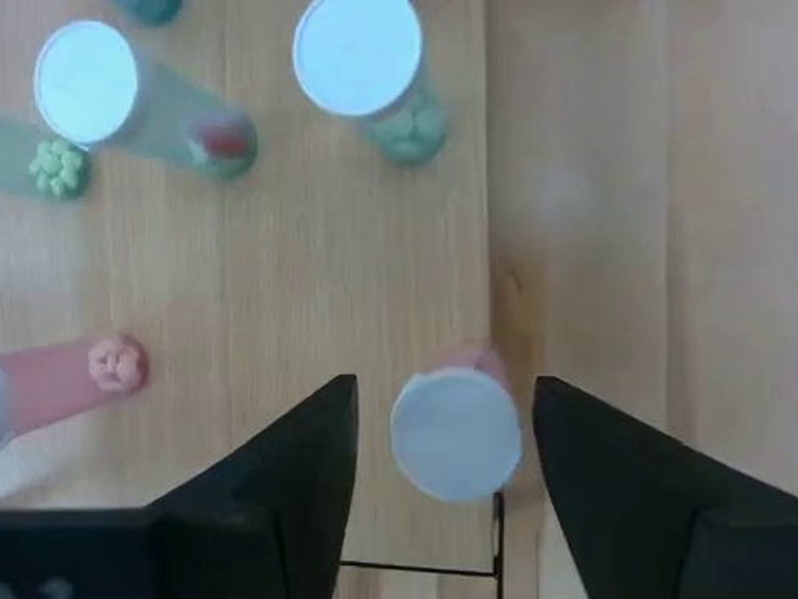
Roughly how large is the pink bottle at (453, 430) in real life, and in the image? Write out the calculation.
True span ≈ 2.8 cm
Edge pixels: (437, 367), (472, 499)
Apparent span = √((472 - 437)² + (499 - 367)²) = 137 px
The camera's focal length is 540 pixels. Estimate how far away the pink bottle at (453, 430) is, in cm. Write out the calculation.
Distance from the camera = focal length · true span / apparent span = 540 · 2.8 / 137 = 11.0 cm
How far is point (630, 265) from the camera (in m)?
0.197
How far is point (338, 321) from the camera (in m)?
0.173
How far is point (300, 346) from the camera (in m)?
0.176
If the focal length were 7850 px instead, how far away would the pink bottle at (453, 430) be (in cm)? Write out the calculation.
Distance from the camera = focal length · true span / apparent span = 7850 · 2.8 / 137 = 160.4 cm
